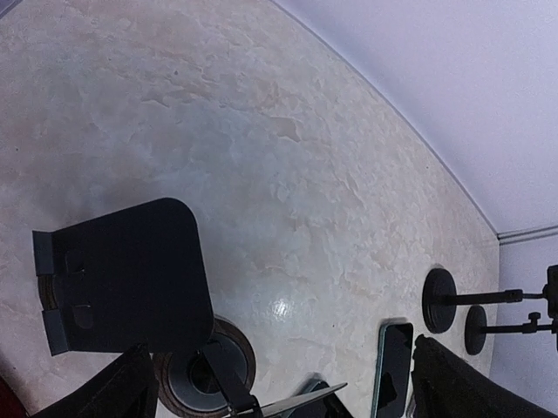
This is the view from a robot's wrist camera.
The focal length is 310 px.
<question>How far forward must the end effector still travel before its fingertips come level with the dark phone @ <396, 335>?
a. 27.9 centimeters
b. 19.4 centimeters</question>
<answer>b</answer>
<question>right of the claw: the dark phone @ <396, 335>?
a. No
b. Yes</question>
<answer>b</answer>
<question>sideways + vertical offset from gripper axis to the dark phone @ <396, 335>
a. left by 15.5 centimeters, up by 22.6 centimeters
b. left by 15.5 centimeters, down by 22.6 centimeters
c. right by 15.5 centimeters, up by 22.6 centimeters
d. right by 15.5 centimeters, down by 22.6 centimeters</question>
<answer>d</answer>
